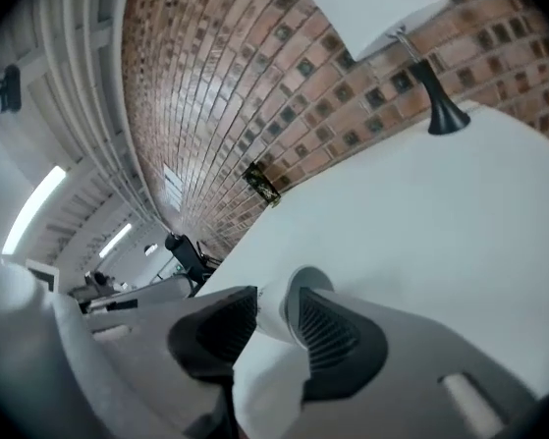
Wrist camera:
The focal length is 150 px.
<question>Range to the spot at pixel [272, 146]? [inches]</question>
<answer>21.6 inches.</answer>
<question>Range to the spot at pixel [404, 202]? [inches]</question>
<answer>6.7 inches.</answer>
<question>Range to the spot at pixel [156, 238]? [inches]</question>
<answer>157.8 inches.</answer>
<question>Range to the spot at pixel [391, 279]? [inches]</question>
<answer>4.8 inches.</answer>
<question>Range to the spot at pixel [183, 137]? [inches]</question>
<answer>31.0 inches.</answer>
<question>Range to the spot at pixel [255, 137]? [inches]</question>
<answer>21.9 inches.</answer>
